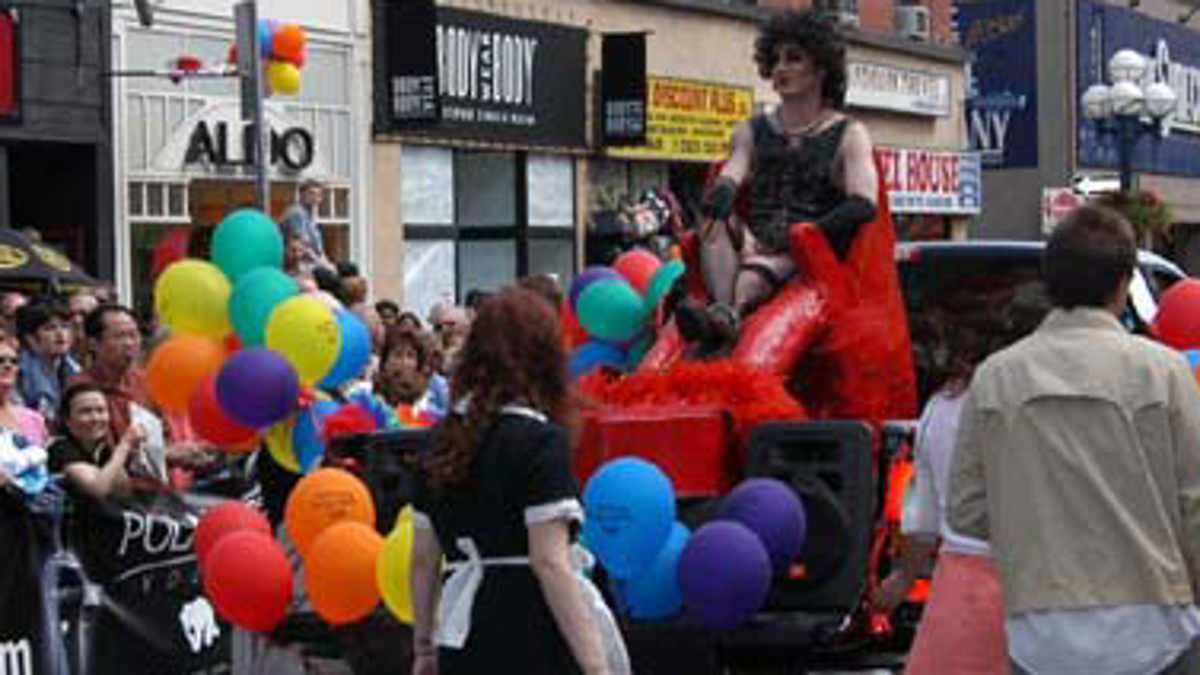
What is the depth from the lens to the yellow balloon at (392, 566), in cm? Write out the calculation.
Opposite edges: (405, 507), (402, 623)
True size across the view ≈ 30.1 cm
Size in the image = √((405 - 402)² + (623 - 507)²) = 116 px
Focal length ≈ 2450 px
Distance = focal length × true size / size in the image = 2450 × 30.1 / 116 = 635.7 cm
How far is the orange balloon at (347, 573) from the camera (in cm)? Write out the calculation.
Opposite edges: (345, 521), (345, 625)
True size across the view ≈ 27.9 cm
Size in the image = 625 - 521 = 104 px
Distance = focal length × true size / size in the image = 2450 × 27.9 / 104 = 657.3 cm
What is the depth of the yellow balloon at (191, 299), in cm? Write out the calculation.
Opposite edges: (192, 259), (192, 335)
True size across the view ≈ 25.0 cm
Size in the image = 335 - 259 = 76 px
Distance = focal length × true size / size in the image = 2450 × 25.0 / 76 = 805.9 cm
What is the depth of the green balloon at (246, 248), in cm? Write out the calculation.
Opposite edges: (210, 244), (284, 244)
True size across the view ≈ 24.4 cm
Size in the image = 284 - 210 = 74 px
Distance = focal length × true size / size in the image = 2450 × 24.4 / 74 = 807.8 cm
